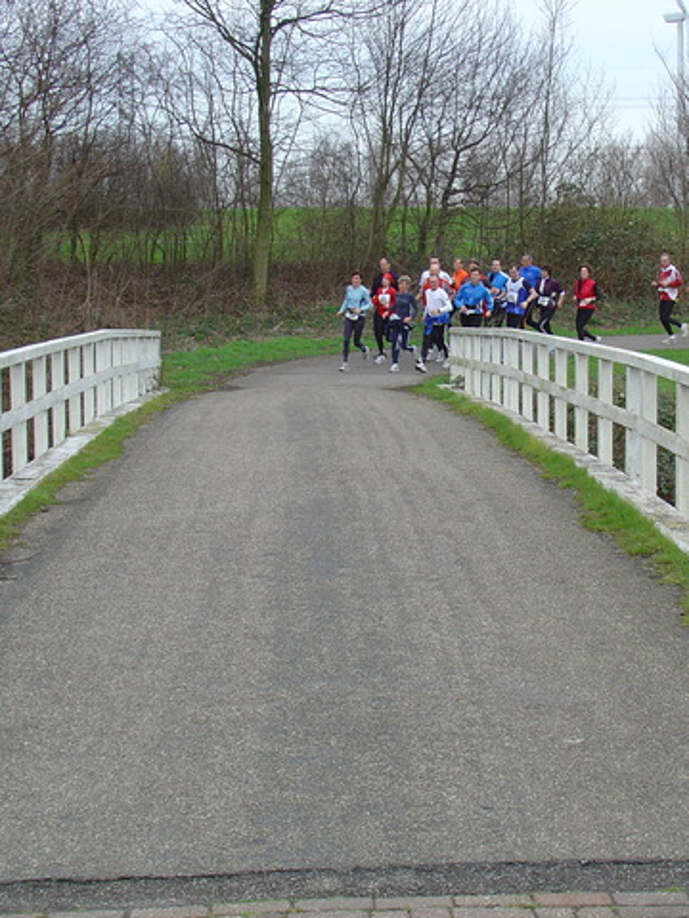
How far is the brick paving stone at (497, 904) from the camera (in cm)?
407.8
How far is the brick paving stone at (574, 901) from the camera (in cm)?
410.2
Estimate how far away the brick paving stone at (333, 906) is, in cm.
405.1
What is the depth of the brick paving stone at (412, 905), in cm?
407.0
